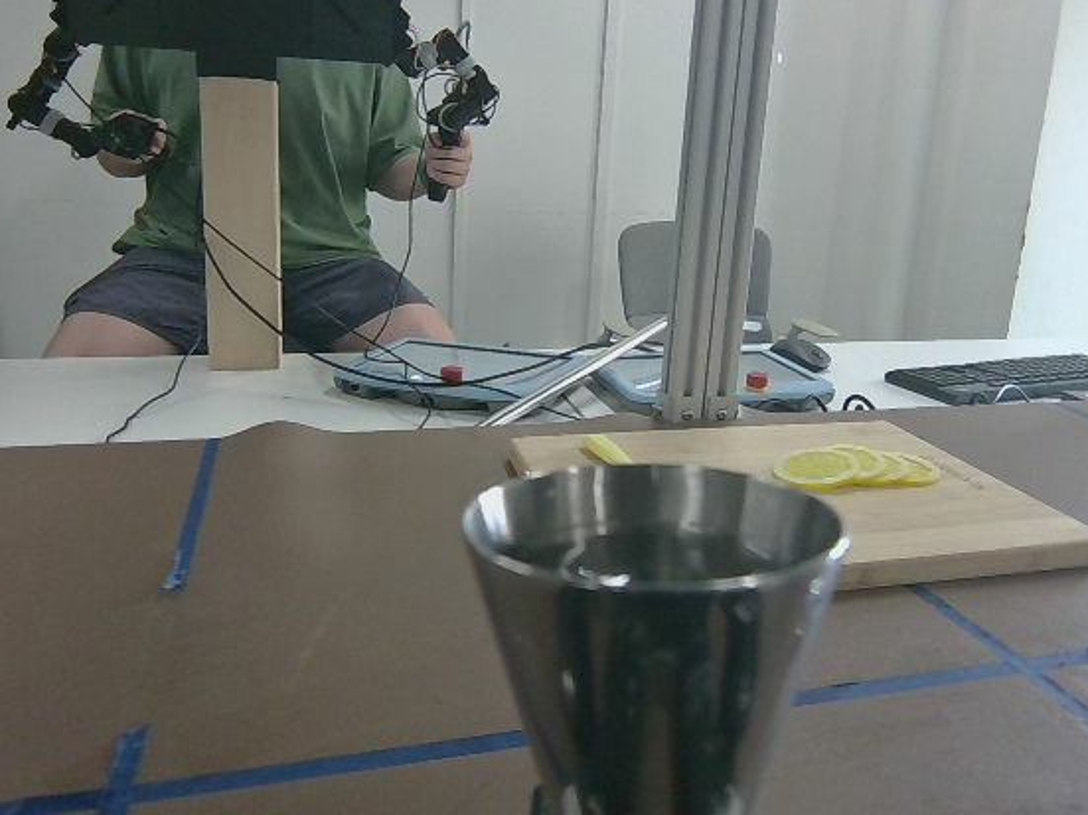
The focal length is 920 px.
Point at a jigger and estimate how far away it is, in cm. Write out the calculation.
Position in the image: (658, 596)
Edge pixels: (498, 640), (810, 640)
Span in pixels = 810 - 498 = 312 px
Real span: about 6.7 cm
Depth = focal length * real span / span in pixels = 920 * 6.7 / 312 = 19.8 cm
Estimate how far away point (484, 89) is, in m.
1.327
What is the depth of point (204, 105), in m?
1.196
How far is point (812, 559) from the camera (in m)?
0.196
